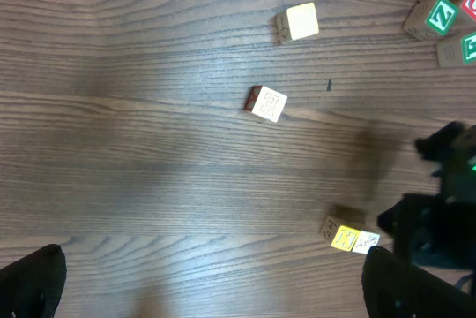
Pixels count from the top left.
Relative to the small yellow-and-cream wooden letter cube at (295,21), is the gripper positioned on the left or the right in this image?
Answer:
Left.
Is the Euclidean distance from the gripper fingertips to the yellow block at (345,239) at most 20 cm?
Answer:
No.
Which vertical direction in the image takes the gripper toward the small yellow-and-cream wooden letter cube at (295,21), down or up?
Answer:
Up.
